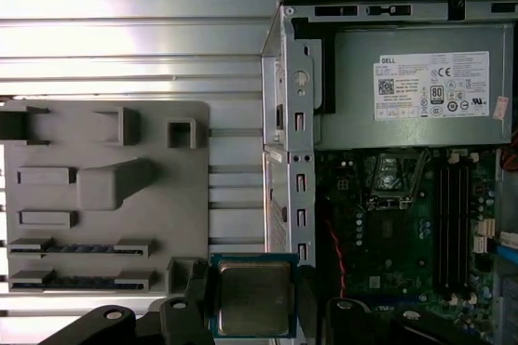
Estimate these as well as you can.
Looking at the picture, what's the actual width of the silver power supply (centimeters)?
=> 7.8 cm
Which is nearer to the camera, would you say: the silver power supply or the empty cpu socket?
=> the silver power supply
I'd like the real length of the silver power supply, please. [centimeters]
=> 11.8 cm
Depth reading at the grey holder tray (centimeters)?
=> 25.5 cm
